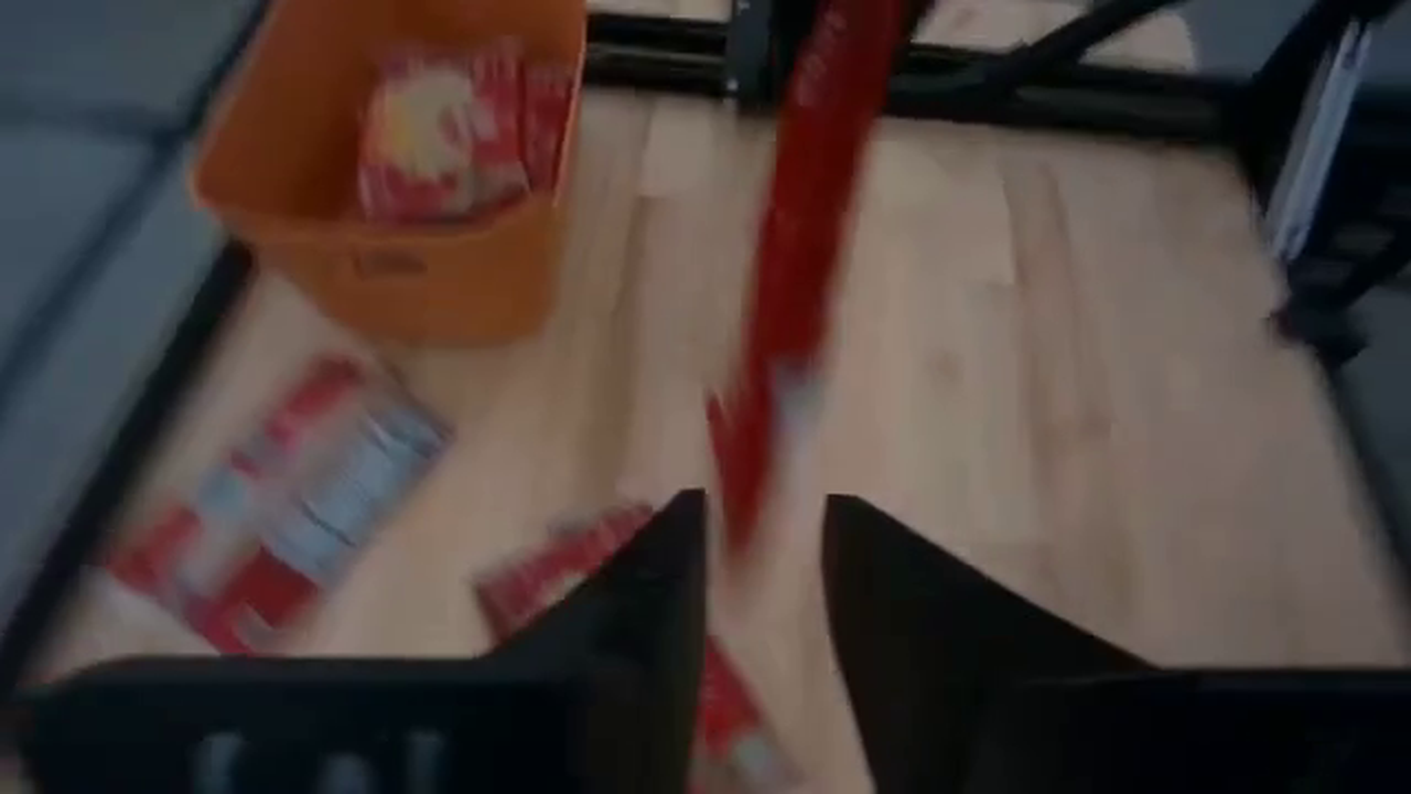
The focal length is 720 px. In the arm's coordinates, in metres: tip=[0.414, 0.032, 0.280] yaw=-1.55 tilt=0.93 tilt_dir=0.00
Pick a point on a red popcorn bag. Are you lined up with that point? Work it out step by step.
Red popcorn bag: at (737, 757)
Where the gripper would land if lowered vertically: (722, 764)
Offset right in the image ≈ 0.007 m
Offset up in the image ≈ 0.003 m
Image right, in the arm's axes = (cos(yaw), sin(yaw)) = (cos(-1.55), sin(-1.55)) = (0.021, -1.000)
Image up, in the arm's axes = (-sin(yaw), cos(yaw)) = (1.000, 0.021)
Move = offset right × image right + offset up × image up = 0.007 × (0.021, -1.000) + 0.003 × (1.000, 0.021) = (0.003, -0.007) m
Goal = tip + move = (0.414, 0.032) + (0.003, -0.007) = (0.417, 0.025) m
Distance to move = √(0.003² + (-0.007)²) = 0.008 m
Lined up (within 0.02 m)? 0.008 < 0.02, so yes
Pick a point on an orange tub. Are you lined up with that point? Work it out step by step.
Orange tub: at (428, 285)
Where the gripper would land if lowered vertically: (722, 764)
Offset right in the image ≈ -0.161 m
Offset up in the image ≈ 0.225 m
Image right, in the arm's axes = (cos(yaw), sin(yaw)) = (cos(-1.55), sin(-1.55)) = (0.021, -1.000)
Image up, in the arm's axes = (-sin(yaw), cos(yaw)) = (1.000, 0.021)
Move = offset right × image right + offset up × image up = -0.161 × (0.021, -1.000) + 0.225 × (1.000, 0.021) = (0.222, 0.166) m
Goal = tip + move = (0.414, 0.032) + (0.222, 0.166) = (0.636, 0.198) m
Distance to move = √(0.222² + 0.166²) = 0.277 m
Lined up (within 0.02 m)? 0.277 ≥ 0.02, so no
